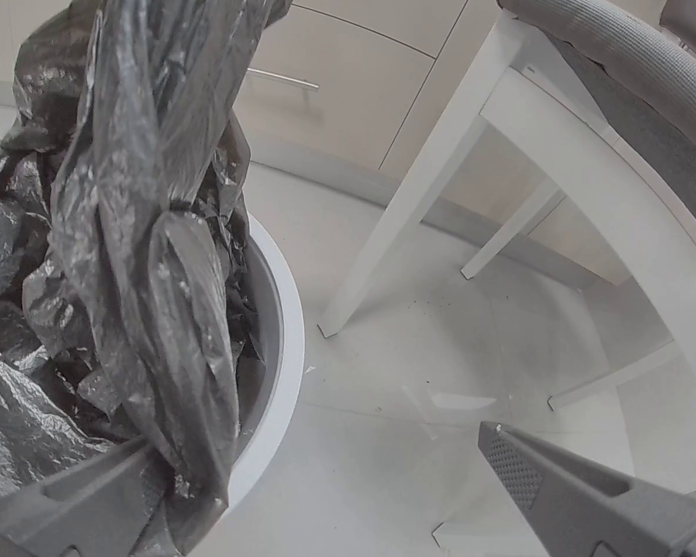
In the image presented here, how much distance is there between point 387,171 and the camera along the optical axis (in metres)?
0.557

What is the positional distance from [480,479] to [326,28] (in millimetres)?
711

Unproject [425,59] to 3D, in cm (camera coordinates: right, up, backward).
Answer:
(12.1, 32.8, -39.0)

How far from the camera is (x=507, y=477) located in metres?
0.072

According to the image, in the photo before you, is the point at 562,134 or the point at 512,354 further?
the point at 512,354

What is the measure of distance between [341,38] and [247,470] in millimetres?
511

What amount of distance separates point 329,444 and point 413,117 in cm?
51.1

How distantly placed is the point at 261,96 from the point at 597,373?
100.9 centimetres

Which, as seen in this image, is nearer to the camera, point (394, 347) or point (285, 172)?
point (394, 347)

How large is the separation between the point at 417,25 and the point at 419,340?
492 millimetres

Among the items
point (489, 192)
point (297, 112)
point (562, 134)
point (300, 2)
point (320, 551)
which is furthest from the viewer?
point (489, 192)

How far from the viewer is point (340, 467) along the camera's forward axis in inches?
13.45

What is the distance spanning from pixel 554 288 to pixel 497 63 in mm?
828

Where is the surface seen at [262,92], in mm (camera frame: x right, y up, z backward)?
(-139, 312, -444)

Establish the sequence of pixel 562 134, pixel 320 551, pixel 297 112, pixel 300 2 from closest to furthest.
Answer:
pixel 562 134 → pixel 320 551 → pixel 300 2 → pixel 297 112

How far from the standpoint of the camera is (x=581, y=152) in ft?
0.466

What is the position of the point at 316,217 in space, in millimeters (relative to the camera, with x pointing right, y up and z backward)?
(-61, 119, -586)

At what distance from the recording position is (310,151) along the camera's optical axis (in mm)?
590

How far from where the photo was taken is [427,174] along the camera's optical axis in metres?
0.235

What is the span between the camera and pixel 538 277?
787 mm

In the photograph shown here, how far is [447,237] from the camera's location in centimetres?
71.5

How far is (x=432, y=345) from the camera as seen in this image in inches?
20.11

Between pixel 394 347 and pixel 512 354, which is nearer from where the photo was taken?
pixel 394 347
